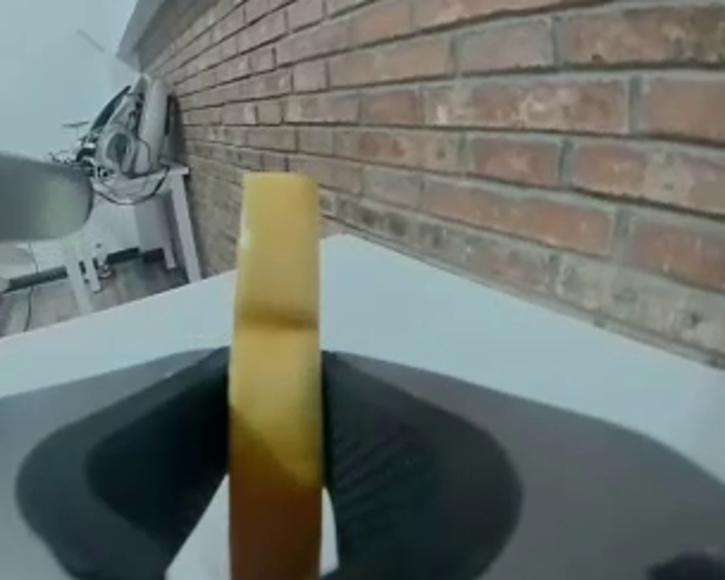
Estimate the true distance between the slice near x=277, y=380 and the point at x=153, y=29. Use millimetres. 1850
Taking 200 mm as the threshold, is the slice near x=277, y=380 beyond it from the camera? Write 1 for yes and 0 for no. 0
How far does the point at x=82, y=184 lie from the point of view of this shot? Use millimetres. 89
